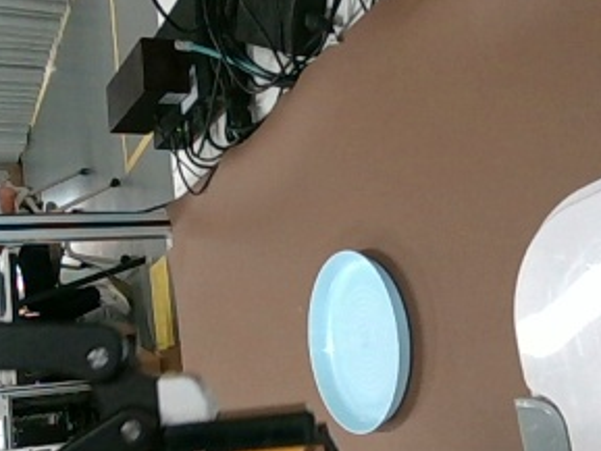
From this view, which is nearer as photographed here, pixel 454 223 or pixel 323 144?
pixel 454 223

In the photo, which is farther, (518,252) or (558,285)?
(518,252)

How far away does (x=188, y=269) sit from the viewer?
4.421ft

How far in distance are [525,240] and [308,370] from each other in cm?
40.5

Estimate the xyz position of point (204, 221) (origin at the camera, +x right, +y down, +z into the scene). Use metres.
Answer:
(-0.149, -0.006, 1.266)

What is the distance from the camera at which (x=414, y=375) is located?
2.446 feet

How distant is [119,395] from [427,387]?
54.2cm

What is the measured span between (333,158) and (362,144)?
0.064 m

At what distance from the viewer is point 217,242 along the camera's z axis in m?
1.219

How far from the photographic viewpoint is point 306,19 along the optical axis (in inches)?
36.35

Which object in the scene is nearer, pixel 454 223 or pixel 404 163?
pixel 454 223

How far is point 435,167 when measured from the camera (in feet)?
2.334

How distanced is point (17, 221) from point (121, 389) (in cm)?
118.7

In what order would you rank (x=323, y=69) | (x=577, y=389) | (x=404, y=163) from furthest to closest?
(x=323, y=69) → (x=404, y=163) → (x=577, y=389)

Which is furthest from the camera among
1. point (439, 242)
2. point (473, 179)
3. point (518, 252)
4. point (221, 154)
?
point (221, 154)

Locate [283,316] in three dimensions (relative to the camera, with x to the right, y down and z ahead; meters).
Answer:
(-0.021, 0.115, 1.009)

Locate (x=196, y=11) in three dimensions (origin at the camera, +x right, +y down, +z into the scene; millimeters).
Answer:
(-141, -292, 1115)

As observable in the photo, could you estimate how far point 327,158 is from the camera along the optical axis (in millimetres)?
897

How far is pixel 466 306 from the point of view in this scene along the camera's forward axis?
67.2 centimetres

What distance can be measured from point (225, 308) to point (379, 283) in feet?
1.524

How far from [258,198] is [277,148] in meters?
0.088

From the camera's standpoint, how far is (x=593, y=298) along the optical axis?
1.137ft

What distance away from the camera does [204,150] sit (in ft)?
4.051
